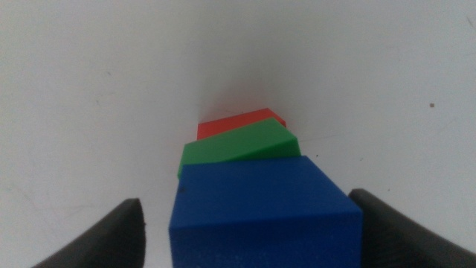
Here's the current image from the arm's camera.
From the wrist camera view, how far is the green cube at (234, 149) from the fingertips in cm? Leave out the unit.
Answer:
4.6
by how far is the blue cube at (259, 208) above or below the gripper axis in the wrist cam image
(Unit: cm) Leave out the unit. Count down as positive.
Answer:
-1.0
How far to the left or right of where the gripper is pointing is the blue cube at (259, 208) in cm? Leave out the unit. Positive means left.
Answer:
-0.2
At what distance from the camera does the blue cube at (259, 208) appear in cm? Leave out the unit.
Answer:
10.5
